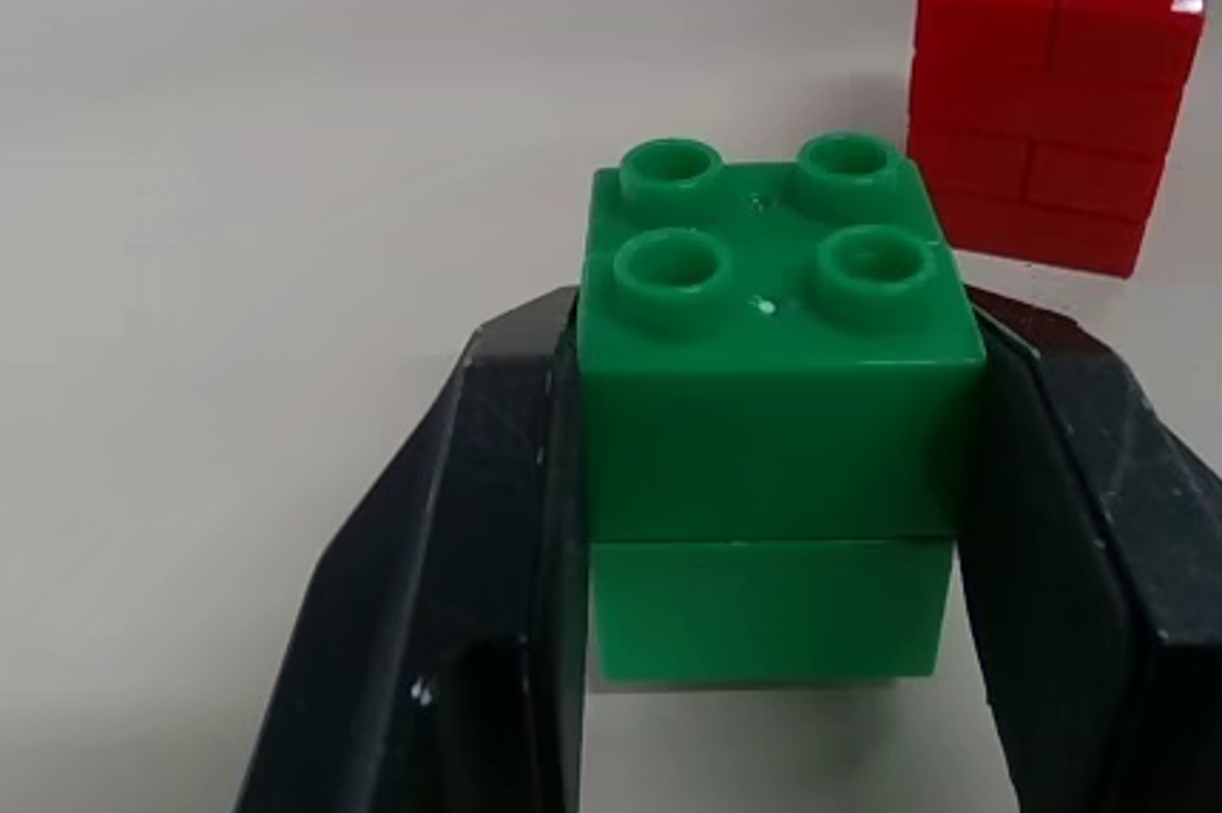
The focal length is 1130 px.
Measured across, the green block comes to 1.1 in.
